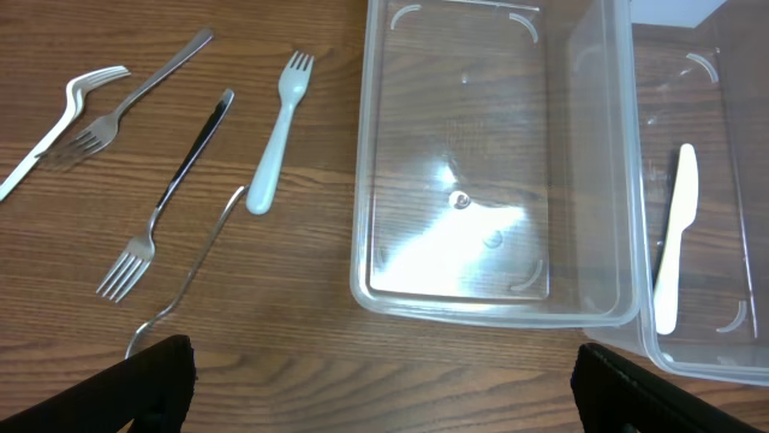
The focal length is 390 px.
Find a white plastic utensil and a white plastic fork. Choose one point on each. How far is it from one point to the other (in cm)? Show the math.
White plastic utensil: at (687, 176), depth ≈ 36.3 cm
White plastic fork: at (294, 77), depth ≈ 35.9 cm
Difference across the image ≈ 37.9 cm
Depth difference = 36.3 − 35.9 = 0.4 cm
Distance = √(difference across the image² + depth difference²) = √(37.9² + 0.4²) = 37.9 cm
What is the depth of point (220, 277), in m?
0.326
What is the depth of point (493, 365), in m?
0.326
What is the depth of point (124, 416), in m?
0.071
